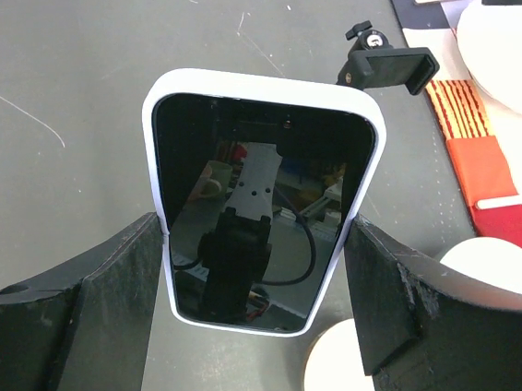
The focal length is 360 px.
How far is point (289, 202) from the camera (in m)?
0.131
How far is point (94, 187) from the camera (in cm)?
40.0
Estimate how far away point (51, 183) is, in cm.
39.4
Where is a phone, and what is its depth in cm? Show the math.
Pixel: (262, 161)
Opposite edges: (153, 192), (354, 216)
Span in pixels = √((354 − 153)² + (216 − 192)²) = 202 px
True span ≈ 7.4 cm
Distance = focal length × true span / span in pixels = 360 × 7.4 / 202 = 13.2 cm
